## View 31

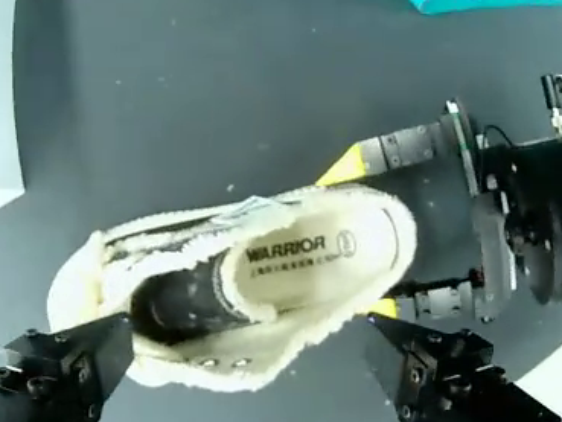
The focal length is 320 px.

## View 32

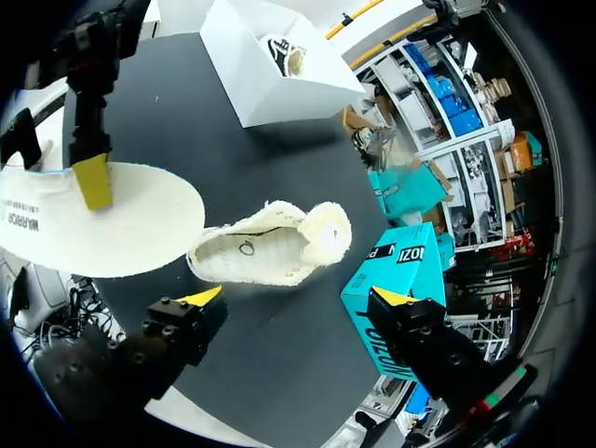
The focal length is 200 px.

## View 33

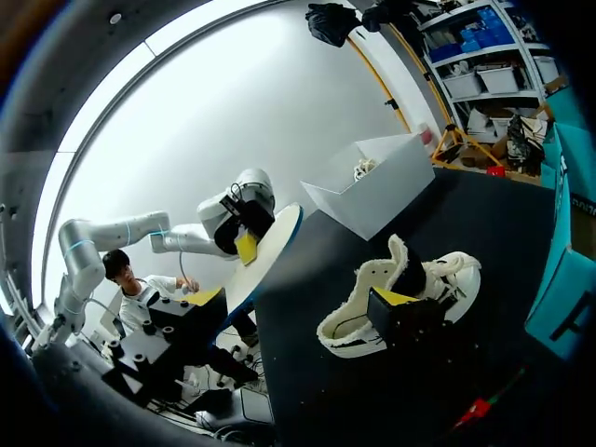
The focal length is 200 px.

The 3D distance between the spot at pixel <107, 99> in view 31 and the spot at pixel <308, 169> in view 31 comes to 17.5 cm.
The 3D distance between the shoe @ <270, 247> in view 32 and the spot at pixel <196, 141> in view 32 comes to 22.2 cm.
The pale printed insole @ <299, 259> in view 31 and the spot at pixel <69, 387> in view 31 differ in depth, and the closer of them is the spot at pixel <69, 387> in view 31.
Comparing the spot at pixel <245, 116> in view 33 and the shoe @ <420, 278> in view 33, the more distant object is the spot at pixel <245, 116> in view 33.
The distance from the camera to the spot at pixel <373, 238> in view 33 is 44.5 cm.
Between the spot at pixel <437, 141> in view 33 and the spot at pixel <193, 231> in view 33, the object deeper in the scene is the spot at pixel <437, 141> in view 33.
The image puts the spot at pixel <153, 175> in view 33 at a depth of 119.6 cm.
